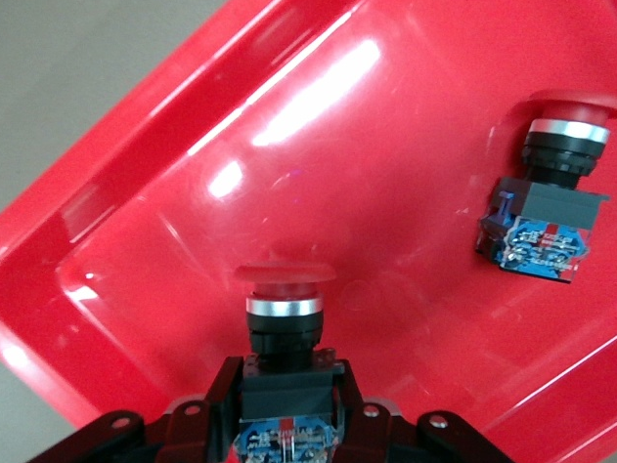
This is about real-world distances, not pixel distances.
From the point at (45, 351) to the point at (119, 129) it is 10.7 centimeters.
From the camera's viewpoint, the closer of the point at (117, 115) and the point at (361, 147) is the point at (117, 115).
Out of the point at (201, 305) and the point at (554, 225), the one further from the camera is the point at (201, 305).
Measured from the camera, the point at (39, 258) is 17.2 centimeters away.
